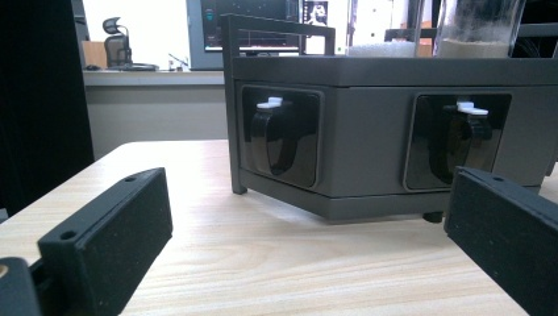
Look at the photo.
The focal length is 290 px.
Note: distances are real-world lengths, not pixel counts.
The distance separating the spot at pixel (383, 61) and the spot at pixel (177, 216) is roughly 10 in.
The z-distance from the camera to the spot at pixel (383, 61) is 9 in.
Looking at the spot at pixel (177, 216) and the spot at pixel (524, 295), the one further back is the spot at pixel (177, 216).
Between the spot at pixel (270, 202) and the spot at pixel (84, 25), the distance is 134 in.
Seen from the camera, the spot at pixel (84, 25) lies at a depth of 110 in.
